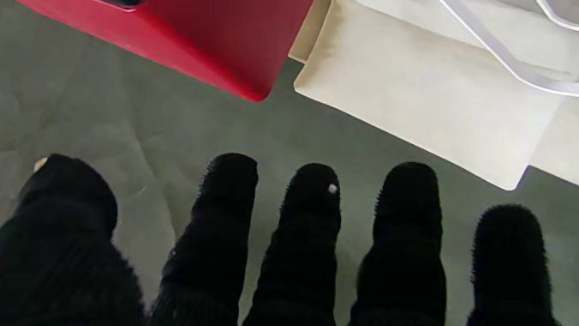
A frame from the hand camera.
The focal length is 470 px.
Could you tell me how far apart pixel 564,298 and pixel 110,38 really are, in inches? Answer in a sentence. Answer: Pixel 564,298 and pixel 110,38 are 21.1 in apart.
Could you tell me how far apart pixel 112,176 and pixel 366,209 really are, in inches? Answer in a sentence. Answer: Pixel 112,176 and pixel 366,209 are 15.1 in apart.
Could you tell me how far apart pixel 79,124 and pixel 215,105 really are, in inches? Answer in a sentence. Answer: Pixel 79,124 and pixel 215,105 are 9.1 in apart.
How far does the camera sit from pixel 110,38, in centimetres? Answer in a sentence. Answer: The range from the camera to pixel 110,38 is 40.5 cm.
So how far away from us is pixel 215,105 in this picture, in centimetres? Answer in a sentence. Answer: Pixel 215,105 appears at a camera distance of 68.7 cm.
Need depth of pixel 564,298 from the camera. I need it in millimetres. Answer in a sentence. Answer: The camera is separated from pixel 564,298 by 527 mm.
